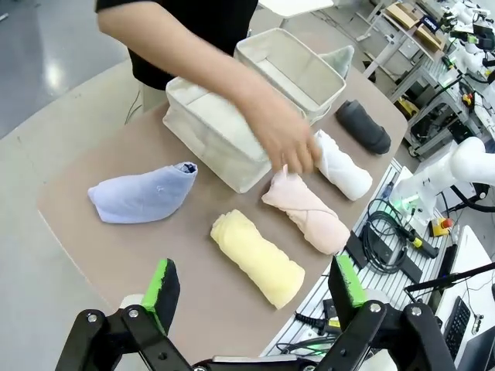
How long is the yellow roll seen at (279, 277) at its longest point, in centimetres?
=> About 22.1 centimetres
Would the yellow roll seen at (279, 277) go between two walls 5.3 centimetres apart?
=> No
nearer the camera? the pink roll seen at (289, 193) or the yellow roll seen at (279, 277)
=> The yellow roll
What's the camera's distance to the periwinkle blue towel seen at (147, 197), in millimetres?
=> About 478 millimetres
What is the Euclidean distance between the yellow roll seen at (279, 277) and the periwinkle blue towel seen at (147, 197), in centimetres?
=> About 29.6 centimetres
